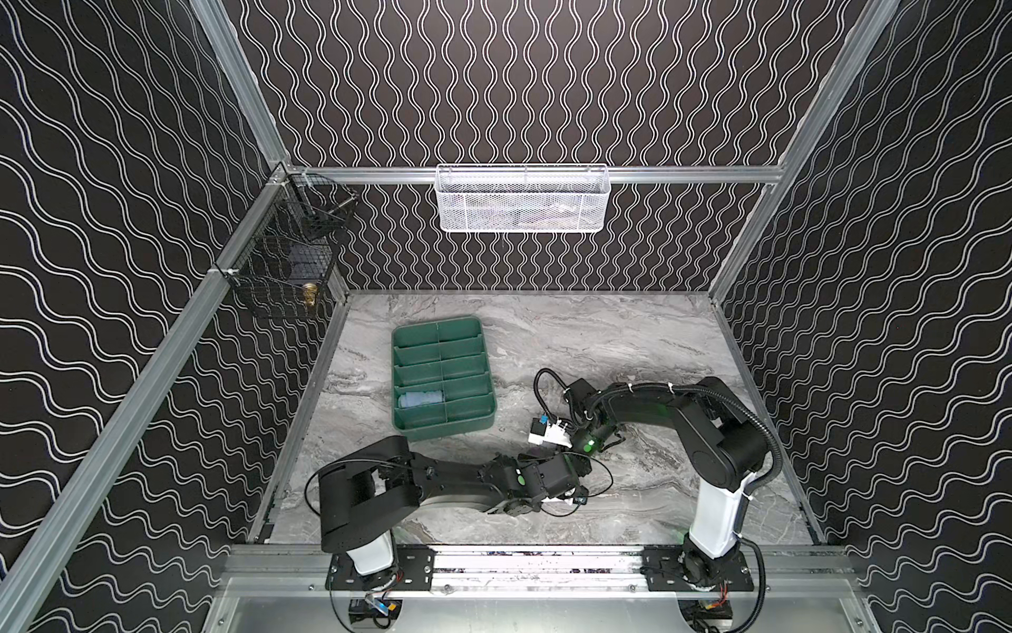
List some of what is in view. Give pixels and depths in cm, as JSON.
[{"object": "green compartment tray", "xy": [449, 355], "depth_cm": 102.4}, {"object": "blue orange striped sock", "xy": [416, 397], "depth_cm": 94.7}, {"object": "black wire basket", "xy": [286, 259], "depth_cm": 93.9}, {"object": "aluminium front rail", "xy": [486, 573], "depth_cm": 76.7}, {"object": "small brass object", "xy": [309, 289], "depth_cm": 83.1}, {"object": "white wire basket", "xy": [531, 199], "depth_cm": 104.0}]
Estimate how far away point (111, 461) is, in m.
0.507
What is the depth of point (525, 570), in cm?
77.1
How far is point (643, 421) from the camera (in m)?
0.634
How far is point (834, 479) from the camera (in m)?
0.805
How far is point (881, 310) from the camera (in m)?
0.693
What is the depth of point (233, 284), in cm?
72.7
